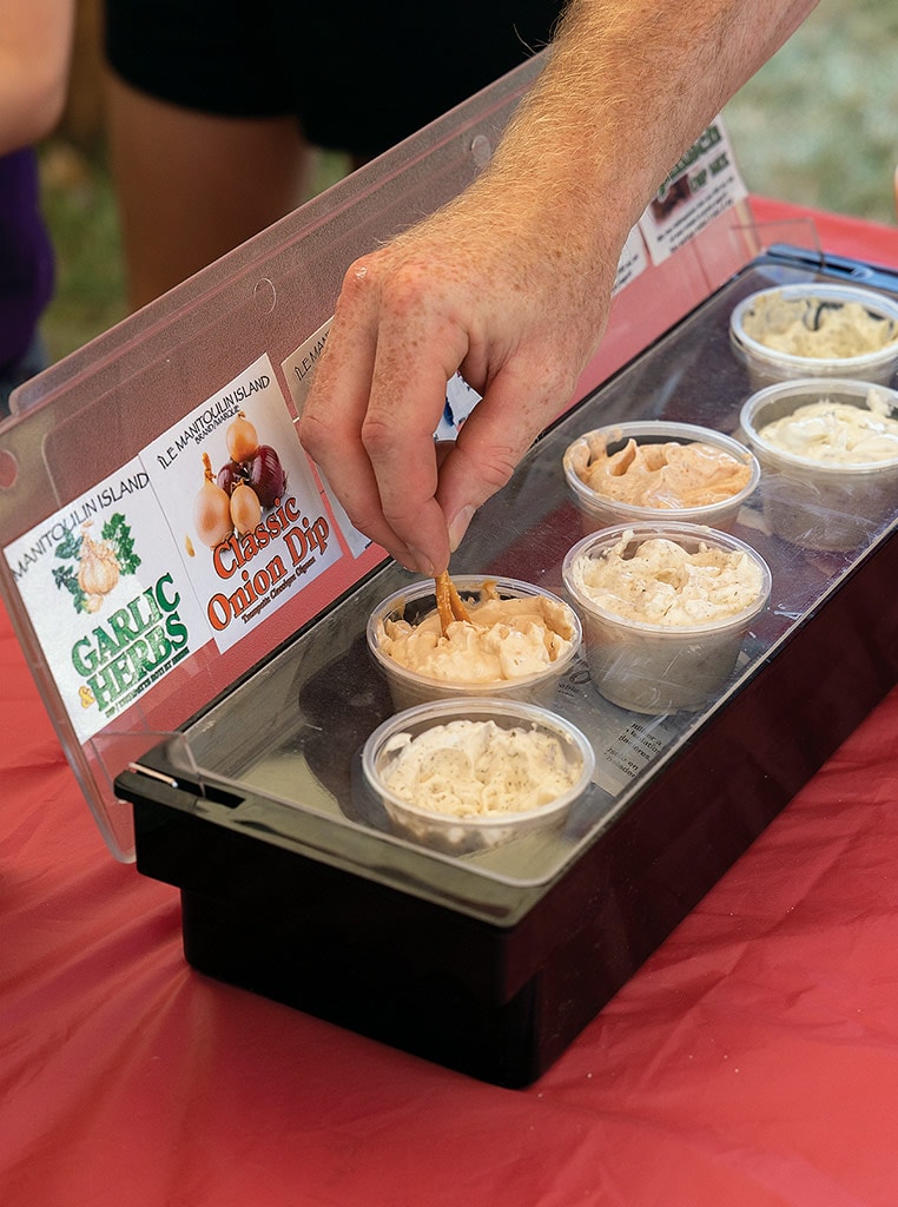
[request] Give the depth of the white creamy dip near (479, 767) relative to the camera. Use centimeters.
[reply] 74.6 centimeters.
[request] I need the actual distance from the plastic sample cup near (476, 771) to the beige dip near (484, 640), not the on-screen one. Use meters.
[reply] 0.063 meters.
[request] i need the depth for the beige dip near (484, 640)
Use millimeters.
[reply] 792 millimeters.
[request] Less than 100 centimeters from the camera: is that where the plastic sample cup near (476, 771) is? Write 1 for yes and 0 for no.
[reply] 1
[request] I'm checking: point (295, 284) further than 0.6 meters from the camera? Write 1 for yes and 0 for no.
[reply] 1
